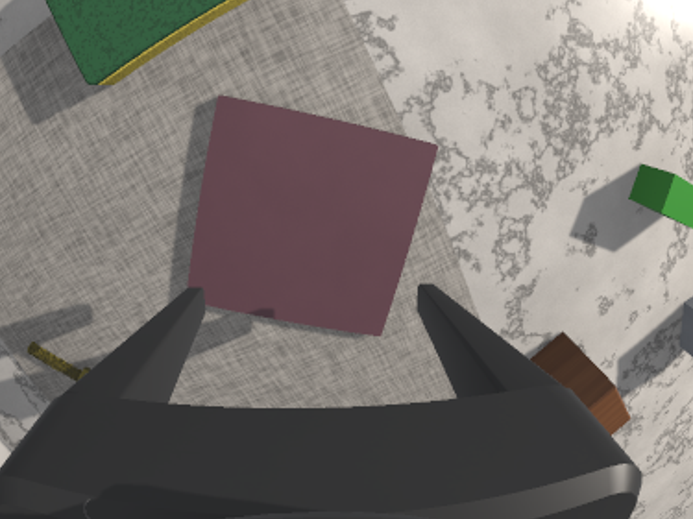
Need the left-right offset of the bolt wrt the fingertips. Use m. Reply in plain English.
Should be 0.140 m to the left.
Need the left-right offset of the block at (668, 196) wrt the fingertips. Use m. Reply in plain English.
Should be 0.180 m to the right.
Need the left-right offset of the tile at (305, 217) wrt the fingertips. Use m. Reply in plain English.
Should be 0.002 m to the left.
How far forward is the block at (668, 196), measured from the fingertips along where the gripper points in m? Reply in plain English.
The block at (668, 196) is 0.018 m ahead.
